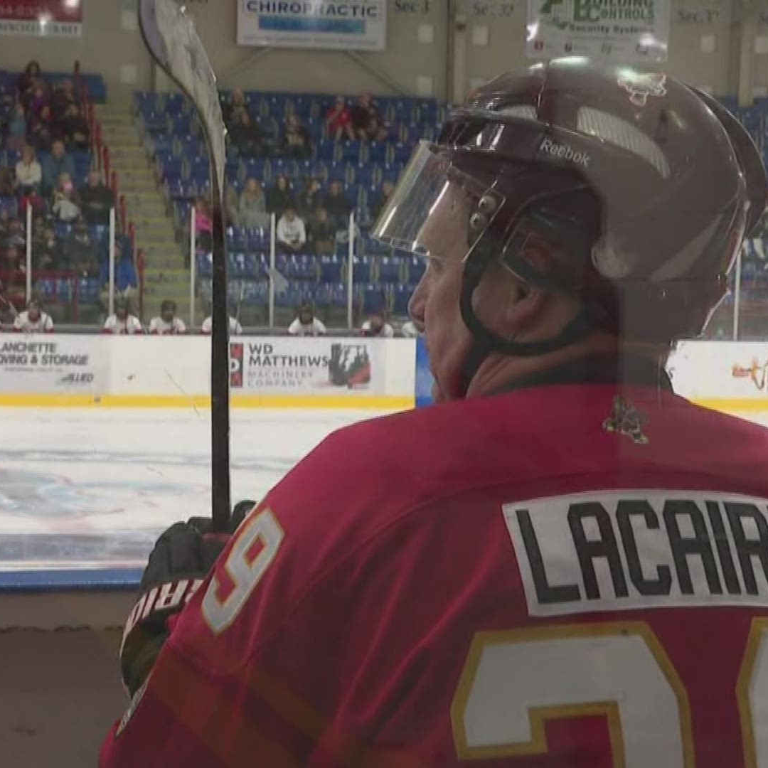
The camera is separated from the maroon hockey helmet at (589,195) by 62.1 in.
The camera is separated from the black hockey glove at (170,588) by 71.6 in.
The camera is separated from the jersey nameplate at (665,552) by 57.9 in.
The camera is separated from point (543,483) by 58.1 in.
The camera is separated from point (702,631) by 57.6 in.
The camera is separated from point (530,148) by 63.2 in.
